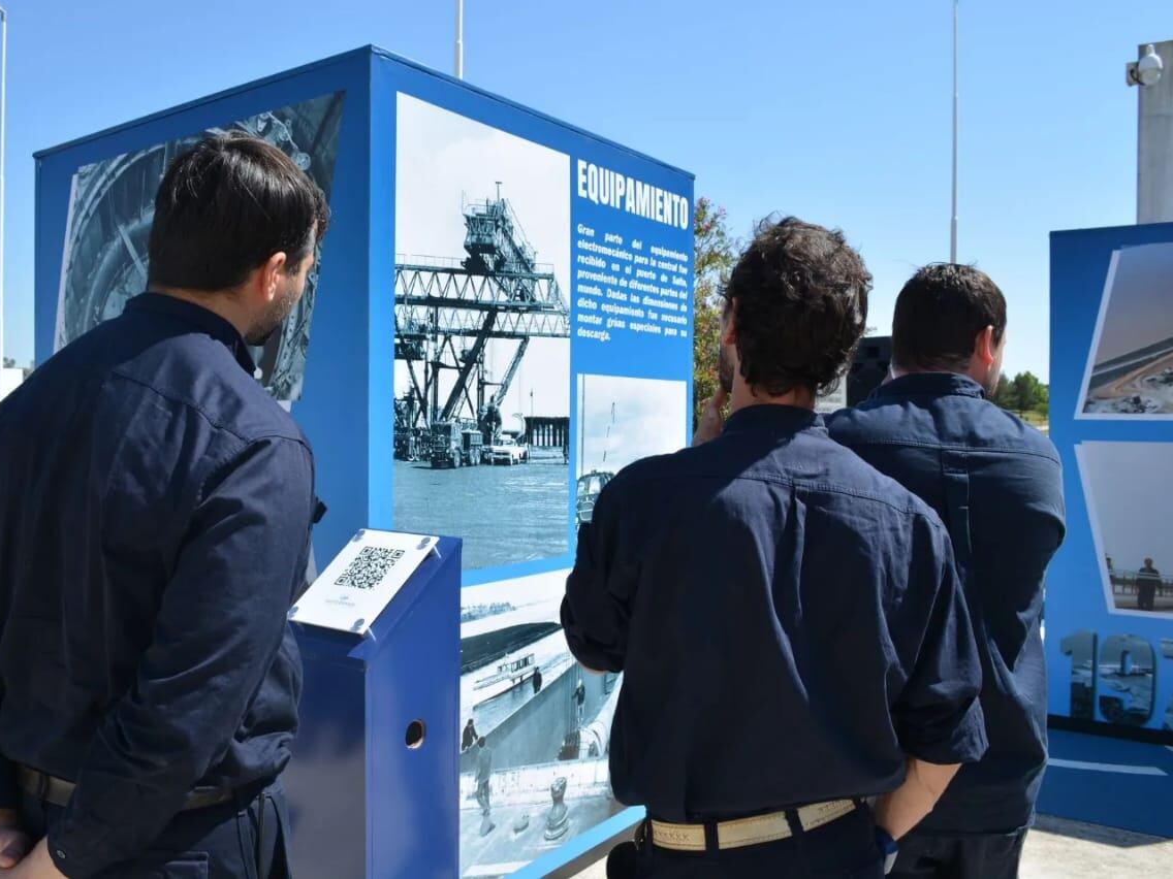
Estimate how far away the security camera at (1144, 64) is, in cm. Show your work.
Edges: (1147, 44), (1147, 86)
Actual size ≈ 31.5 cm
Size in the image = 86 - 44 = 42 px
Focal length ≈ 960 px
Depth = focal length * actual size / size in the image = 960 * 31.5 / 42 = 720.0 cm
